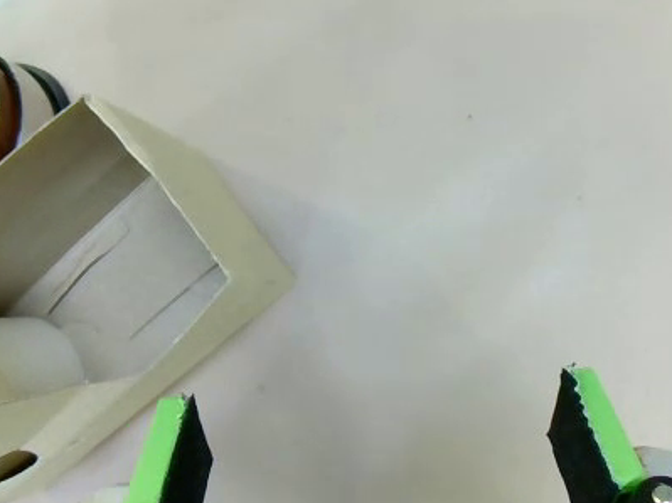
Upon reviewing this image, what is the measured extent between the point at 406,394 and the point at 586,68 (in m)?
0.167

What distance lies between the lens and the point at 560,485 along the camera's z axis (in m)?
0.239

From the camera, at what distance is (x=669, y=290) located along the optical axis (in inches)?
9.39

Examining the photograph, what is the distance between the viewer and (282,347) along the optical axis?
265mm

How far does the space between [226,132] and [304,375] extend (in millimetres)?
117

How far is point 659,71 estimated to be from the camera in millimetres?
247

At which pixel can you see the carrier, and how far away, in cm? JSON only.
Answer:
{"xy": [61, 291], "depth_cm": 28.7}

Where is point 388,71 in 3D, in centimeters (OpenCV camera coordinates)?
(2.3, -8.2, 26.8)

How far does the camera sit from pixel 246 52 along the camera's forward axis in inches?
11.06

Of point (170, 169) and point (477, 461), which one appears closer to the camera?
point (170, 169)

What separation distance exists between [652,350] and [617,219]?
0.195ft

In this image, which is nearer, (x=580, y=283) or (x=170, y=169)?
(x=170, y=169)

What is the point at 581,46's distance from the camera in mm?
254

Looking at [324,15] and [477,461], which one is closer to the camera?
[477,461]

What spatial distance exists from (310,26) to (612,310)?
189 mm

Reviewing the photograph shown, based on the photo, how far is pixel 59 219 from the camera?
260 mm

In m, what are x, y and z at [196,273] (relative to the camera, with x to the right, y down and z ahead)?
(-0.064, 0.010, 0.275)

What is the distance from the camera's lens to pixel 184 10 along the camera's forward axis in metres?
0.289
